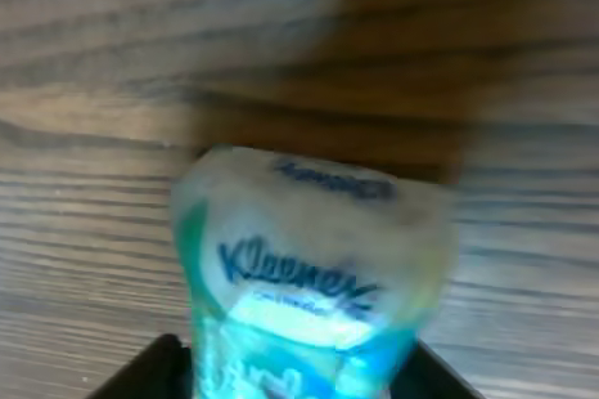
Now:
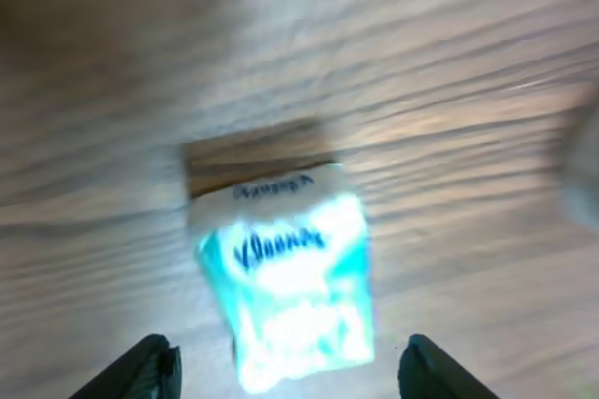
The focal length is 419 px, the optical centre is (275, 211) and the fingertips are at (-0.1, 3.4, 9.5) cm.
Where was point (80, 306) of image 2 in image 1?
[33, 237]
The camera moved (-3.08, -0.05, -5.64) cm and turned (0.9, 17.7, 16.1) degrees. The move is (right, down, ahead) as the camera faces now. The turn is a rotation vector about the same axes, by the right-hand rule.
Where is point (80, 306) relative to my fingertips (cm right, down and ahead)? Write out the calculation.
In image 1: (33, 237)
Lens distortion: small
Without the rotation = (33, 237) rotated by (-0.9, -17.7, -16.1) degrees = (-159, 358)
Disparity in x = -159 - 80 = -239 px
Pixels from centre = -159 - 275 = -434 px
Depth = (focal length · move right - pixels from centre · move ahead) / disparity = (419 · (-3.08) - (-434) · (-5.64)) / (-239) = (-1290.52 - 2447.76) / (-239) = -3738.28 / (-239) = 15.6 cm
Right of the camera = (x - centre x) · depth / focal length = (80 - 275) · 15.6 / 419 = -7.3 cm
Down from the camera = (y - centre y) · depth / focal length = (306 - 211) · 15.6 / 419 = 3.5 cm
From the fingertips = (right, down, depth) - fingertips = (-7.3, 3.5, 15.6) - (-0.1, 3.4, 9.5) = (-7.2, 0.1, 6.1) cm
If I closed now, would that point be between the fingertips? no
